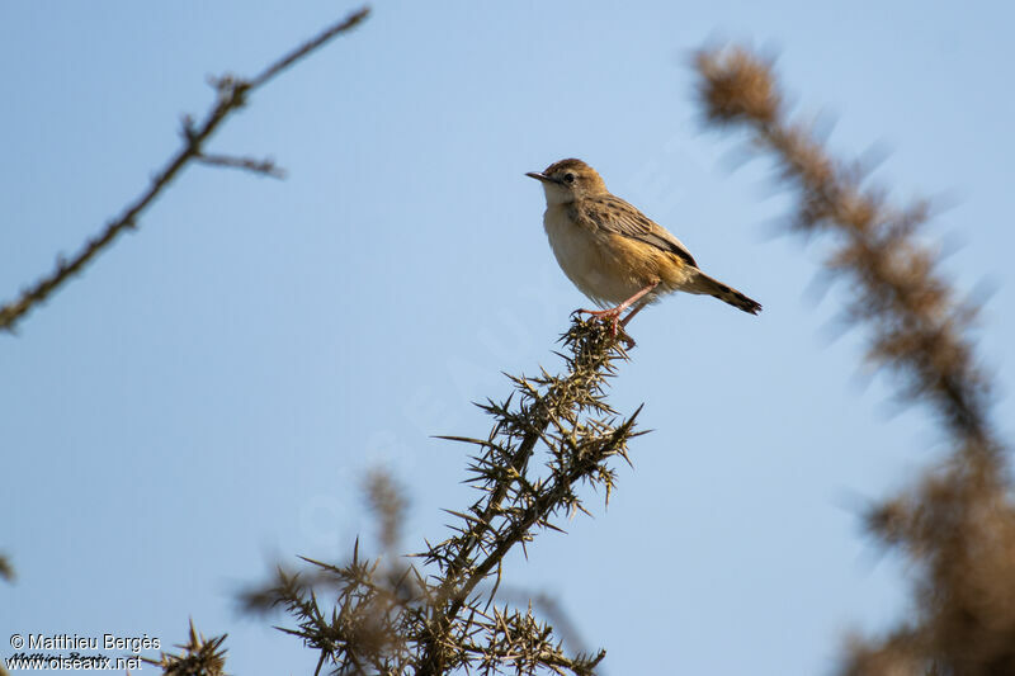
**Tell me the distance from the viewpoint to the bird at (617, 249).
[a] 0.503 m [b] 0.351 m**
[a] 0.503 m

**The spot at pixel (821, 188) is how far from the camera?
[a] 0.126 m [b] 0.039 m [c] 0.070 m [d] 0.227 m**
[d] 0.227 m

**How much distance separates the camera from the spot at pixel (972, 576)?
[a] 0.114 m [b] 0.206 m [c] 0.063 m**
[b] 0.206 m

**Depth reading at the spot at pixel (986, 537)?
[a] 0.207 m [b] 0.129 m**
[a] 0.207 m

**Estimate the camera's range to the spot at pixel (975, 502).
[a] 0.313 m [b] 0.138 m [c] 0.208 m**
[c] 0.208 m

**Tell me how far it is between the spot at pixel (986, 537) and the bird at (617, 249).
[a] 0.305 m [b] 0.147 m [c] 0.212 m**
[a] 0.305 m

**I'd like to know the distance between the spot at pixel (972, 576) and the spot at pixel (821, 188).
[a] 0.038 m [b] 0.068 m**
[b] 0.068 m

